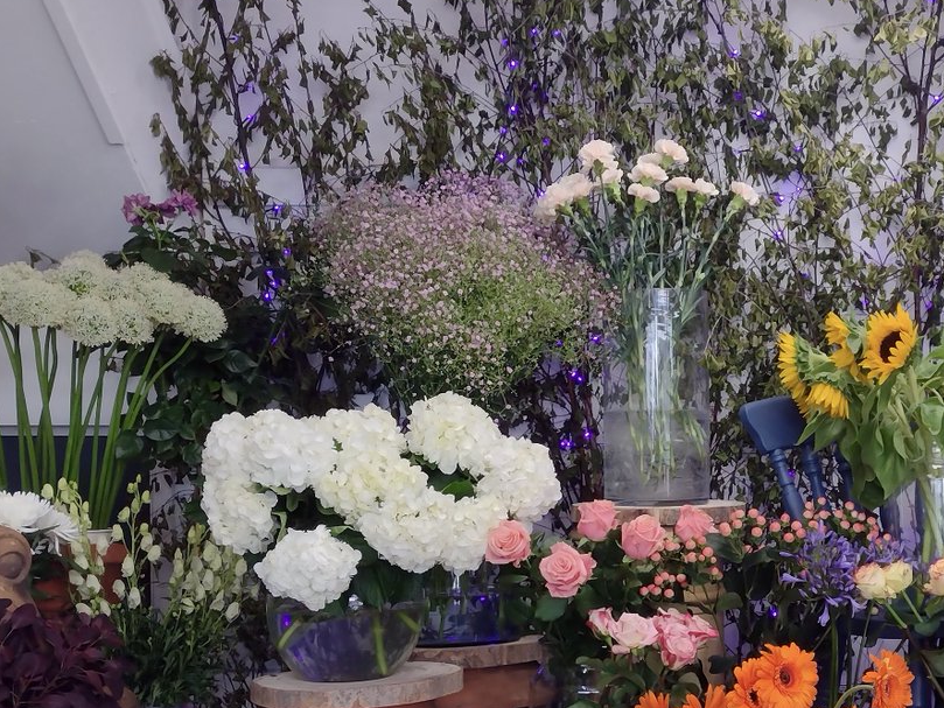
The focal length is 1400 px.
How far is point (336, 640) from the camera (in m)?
2.051
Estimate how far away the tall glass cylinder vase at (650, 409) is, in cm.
251.8
